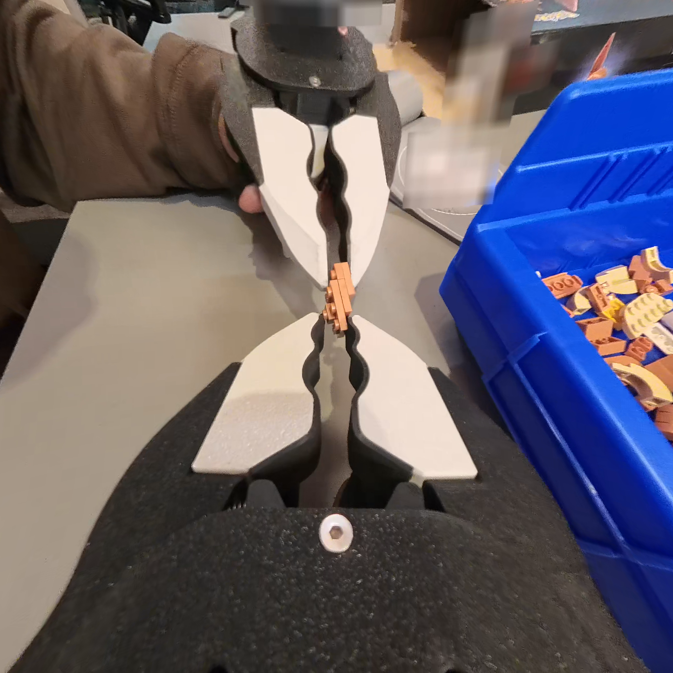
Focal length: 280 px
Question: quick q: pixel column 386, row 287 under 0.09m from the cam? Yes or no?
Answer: No

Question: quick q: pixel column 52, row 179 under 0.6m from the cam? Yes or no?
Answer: Yes

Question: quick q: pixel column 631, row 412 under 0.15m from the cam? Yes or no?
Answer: Yes

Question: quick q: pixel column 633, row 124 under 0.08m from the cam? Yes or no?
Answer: No

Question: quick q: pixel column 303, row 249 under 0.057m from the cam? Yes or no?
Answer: No

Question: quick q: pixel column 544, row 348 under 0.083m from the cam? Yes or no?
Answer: No

